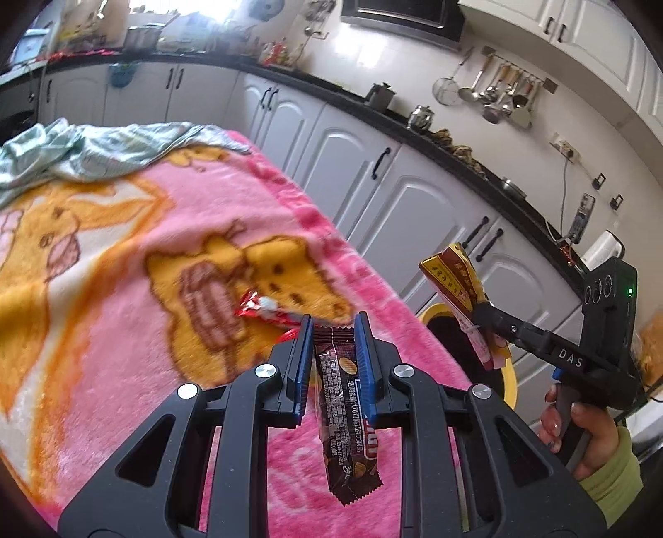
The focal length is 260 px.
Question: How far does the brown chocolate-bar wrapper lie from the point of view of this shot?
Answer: It's roughly 8.4 centimeters from the lens.

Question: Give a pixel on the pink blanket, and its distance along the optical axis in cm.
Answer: (124, 315), 16.3 centimeters

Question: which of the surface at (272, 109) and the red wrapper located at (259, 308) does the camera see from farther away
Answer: the surface at (272, 109)

